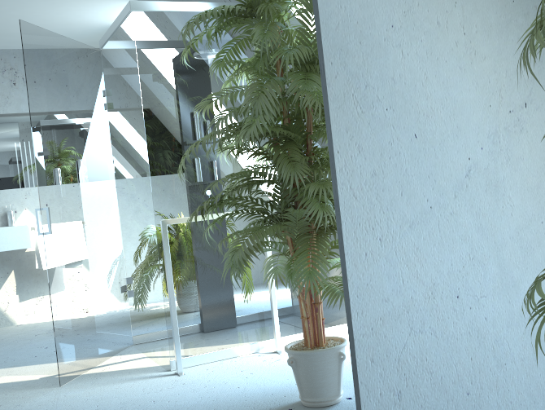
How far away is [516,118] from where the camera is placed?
2.34 meters

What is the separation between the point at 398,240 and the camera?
215 cm

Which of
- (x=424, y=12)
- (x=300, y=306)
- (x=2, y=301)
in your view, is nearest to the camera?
(x=2, y=301)

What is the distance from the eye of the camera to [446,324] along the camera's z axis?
2.22 m

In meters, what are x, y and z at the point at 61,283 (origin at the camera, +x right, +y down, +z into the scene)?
(-0.51, 0.19, 1.80)

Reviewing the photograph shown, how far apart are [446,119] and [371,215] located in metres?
0.41

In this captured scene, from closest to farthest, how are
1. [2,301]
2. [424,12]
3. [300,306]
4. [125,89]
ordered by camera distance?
[2,301]
[125,89]
[300,306]
[424,12]

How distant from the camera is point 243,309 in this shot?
1977 mm

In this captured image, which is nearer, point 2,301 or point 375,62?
point 2,301

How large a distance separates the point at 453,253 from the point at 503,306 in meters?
0.26

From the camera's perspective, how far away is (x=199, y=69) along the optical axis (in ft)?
6.38

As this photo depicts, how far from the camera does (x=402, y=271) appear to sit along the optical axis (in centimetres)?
216

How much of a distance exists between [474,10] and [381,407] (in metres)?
1.28

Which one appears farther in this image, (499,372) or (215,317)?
(499,372)

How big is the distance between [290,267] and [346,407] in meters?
0.44

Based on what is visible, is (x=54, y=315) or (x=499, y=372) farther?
(x=499, y=372)

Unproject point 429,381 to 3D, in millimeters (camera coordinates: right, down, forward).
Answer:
(479, 539, 2185)

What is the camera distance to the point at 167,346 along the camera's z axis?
1897 mm

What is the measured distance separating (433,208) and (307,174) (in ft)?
1.44

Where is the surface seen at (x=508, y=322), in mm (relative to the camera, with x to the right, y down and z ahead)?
(769, 382, 2308)

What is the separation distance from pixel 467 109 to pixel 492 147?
0.50 feet

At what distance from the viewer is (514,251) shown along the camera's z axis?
233cm

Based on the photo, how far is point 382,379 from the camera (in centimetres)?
212
